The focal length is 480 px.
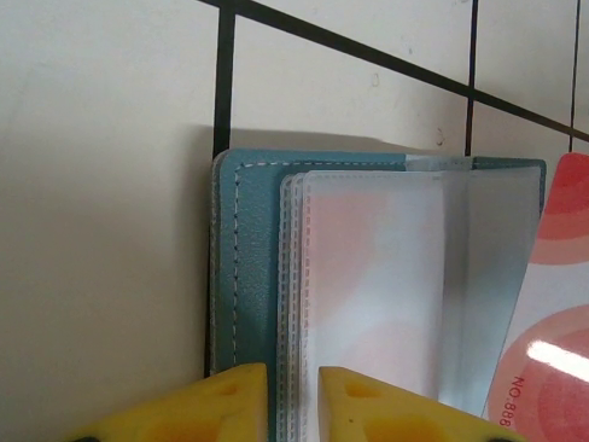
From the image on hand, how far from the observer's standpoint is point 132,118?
82mm

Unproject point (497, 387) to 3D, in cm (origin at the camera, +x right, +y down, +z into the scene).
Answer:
(5.4, 4.4, 12.7)

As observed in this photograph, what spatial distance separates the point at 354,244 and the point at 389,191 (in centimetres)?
1.8

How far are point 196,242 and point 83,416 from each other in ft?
0.12

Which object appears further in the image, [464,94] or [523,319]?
[464,94]

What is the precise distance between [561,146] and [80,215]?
0.715 feet

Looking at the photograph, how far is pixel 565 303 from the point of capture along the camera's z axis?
0.12 metres

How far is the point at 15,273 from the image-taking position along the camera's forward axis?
0.234ft

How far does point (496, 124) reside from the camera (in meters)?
0.18

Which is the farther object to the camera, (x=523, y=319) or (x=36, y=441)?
(x=523, y=319)

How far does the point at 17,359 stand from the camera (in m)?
0.07

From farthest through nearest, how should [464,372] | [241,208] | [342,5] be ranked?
1. [464,372]
2. [342,5]
3. [241,208]

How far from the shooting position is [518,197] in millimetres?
178

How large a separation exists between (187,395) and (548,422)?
9.4 centimetres

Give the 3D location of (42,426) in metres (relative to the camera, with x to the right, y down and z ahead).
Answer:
(-0.040, 0.033, 0.075)

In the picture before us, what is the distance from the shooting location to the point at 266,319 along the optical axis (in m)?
0.10

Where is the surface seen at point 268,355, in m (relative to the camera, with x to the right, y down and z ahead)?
(-0.005, 0.027, 0.097)

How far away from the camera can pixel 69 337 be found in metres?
0.08

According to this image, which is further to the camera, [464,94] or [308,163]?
[464,94]

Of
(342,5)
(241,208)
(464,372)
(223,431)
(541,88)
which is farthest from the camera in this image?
(541,88)

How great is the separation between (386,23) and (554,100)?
0.12 metres

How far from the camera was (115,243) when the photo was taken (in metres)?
0.08

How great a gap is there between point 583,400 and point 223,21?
0.12m
